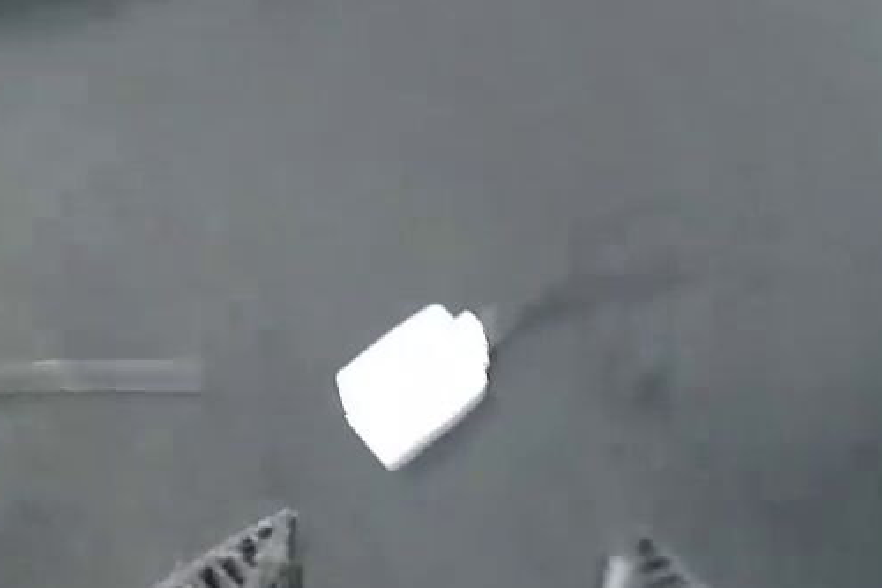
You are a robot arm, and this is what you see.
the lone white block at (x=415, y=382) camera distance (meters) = 0.290
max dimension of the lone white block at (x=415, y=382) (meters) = 0.061
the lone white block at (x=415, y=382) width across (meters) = 0.042
